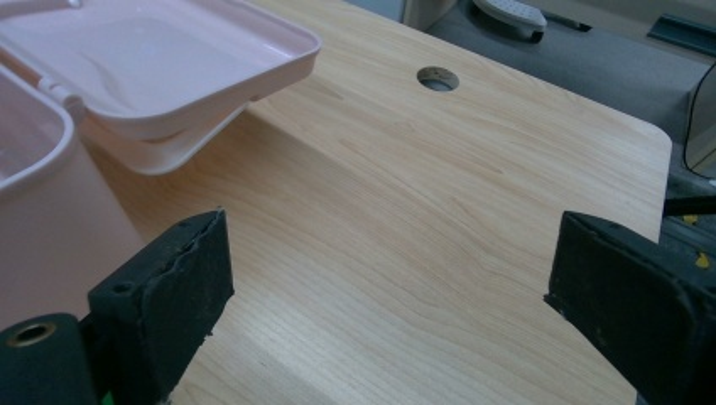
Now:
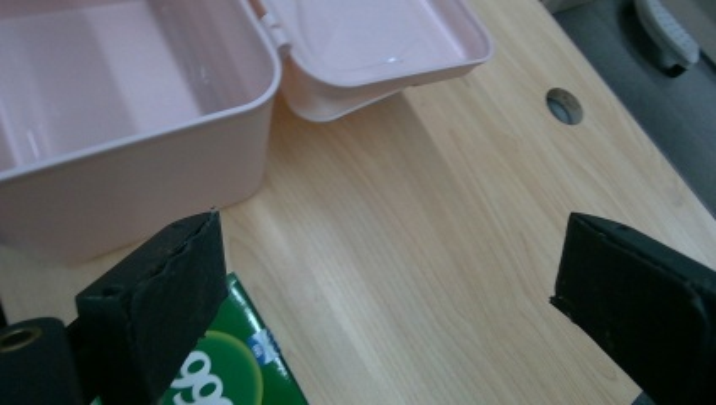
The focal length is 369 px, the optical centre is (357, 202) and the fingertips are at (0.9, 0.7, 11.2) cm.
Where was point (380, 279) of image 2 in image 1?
[327, 308]
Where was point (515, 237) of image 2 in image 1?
[449, 204]
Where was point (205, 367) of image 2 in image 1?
out of view
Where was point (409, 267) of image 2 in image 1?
[354, 282]
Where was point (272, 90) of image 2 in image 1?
[68, 135]
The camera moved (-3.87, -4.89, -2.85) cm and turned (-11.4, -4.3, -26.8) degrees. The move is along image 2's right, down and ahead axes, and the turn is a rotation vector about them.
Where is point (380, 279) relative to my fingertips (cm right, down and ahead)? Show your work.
Same point in image 1: (327, 308)
Lens distortion: small
With the camera's turn undone = (327, 308) rotated by (11.4, 4.3, 26.8) degrees = (328, 216)
Disparity in y = 216 - 279 = -63 px
Pixels from centre = 216 - 202 = 14 px
Depth = (focal length * move down - pixels from centre * move ahead) / disparity = (369 * (-4.89) - 14 * (-2.85)) / (-63) = (-1804.41 - (-39.9)) / (-63) = -1764.51 / (-63) = 28.0 cm
Right of the camera = (x - centre x) * depth / focal length = (380 - 357) * 28.0 / 369 = 1.7 cm
Down from the camera = (y - centre y) * depth / focal length = (279 - 202) * 28.0 / 369 = 5.8 cm
Offset = (right, down, depth) - fingertips = (1.7, 5.8, 28.0) - (0.9, 0.7, 11.2) = (0.8, 5.1, 16.8) cm
Between the fingers? no
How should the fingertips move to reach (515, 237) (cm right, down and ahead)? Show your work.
Same point in image 1: (449, 204)
Lens distortion: small
With the camera's turn undone = (449, 204) rotated by (11.4, 4.3, 26.8) degrees = (485, 181)
Disparity in y = 181 - 237 = -56 px
Pixels from centre = 181 - 202 = -21 px
Depth = (focal length * move down - pixels from centre * move ahead) / disparity = (369 * (-4.89) - (-21) * (-2.85)) / (-56) = (-1804.41 - 59.85) / (-56) = -1864.26 / (-56) = 33.3 cm
Right of the camera ≈ 14.4 cm
Down from the camera ≈ 3.2 cm
Offset = (right, down, depth) - fingertips = (14.4, 3.2, 33.3) - (0.9, 0.7, 11.2) = (13.5, 2.5, 22.1) cm
Between the fingers? no
